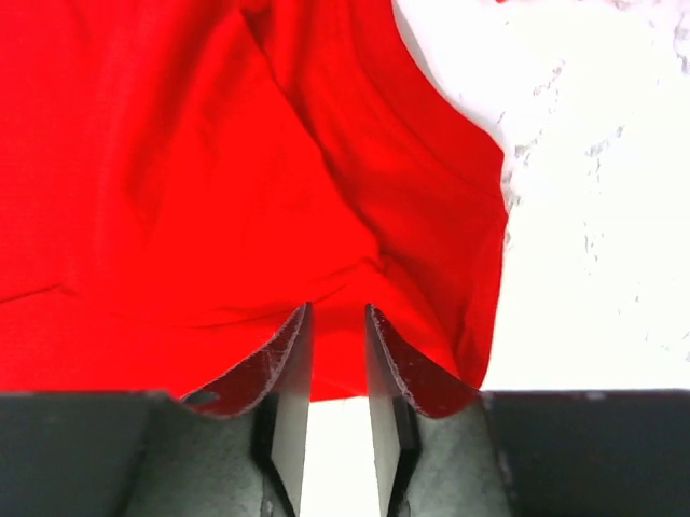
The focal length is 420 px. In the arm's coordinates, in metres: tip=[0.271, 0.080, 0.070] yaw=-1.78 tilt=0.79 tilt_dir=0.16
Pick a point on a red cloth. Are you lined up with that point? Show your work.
Red cloth: pixel (219, 164)
Where the gripper would land, going straight down: (375, 289)
Gap right in the picture ≈ -0.081 m
Gap up in the picture ≈ 0.059 m
Picture right, in the arm's axes = (cos(yaw), sin(yaw)) = (cos(-1.78), sin(-1.78)) = (-0.208, -0.978)
Picture up, in the arm's axes = (-sin(yaw), cos(yaw)) = (0.978, -0.208)
Move = gap right * picture right + gap up * picture up = -0.081 * (-0.208, -0.978) + 0.059 * (0.978, -0.208) = (0.075, 0.067) m
Target = tip + move = (0.271, 0.080) + (0.075, 0.067) = (0.346, 0.147) m
Distance to move = sqrt(0.075^2 + 0.067^2) = 0.101 m
Lined up (within 0.02 m)? 0.101 >= 0.02, so no
